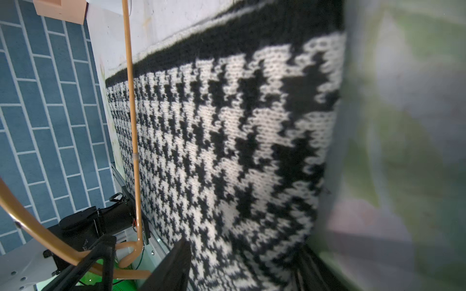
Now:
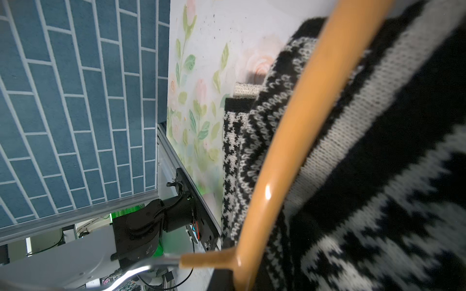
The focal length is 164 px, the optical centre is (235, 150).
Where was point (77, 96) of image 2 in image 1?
[29, 153]
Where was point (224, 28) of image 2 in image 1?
[111, 64]
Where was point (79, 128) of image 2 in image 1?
[34, 180]
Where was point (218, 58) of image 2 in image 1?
hidden
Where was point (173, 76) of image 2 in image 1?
[107, 115]
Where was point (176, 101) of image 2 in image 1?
[112, 132]
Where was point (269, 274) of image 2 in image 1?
on the gripper
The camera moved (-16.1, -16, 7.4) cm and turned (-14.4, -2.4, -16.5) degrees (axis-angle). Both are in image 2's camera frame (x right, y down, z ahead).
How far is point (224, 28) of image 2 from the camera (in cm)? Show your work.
Match in image 1: (111, 64)
Lens distortion: small, but non-square pixels can throw off triangulation
Depth: about 21.2 cm
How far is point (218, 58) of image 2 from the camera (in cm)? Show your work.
Match in image 1: hidden, so can't triangulate
Depth: about 23.1 cm
